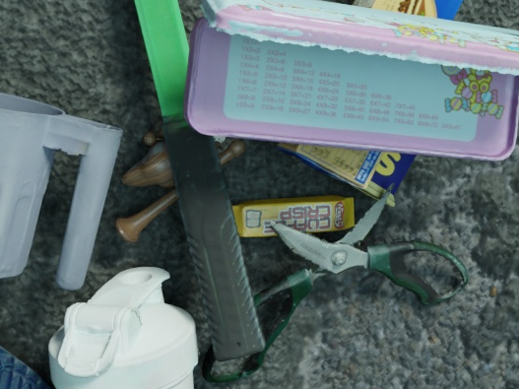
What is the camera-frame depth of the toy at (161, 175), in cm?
61.8
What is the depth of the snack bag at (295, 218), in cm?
66.3
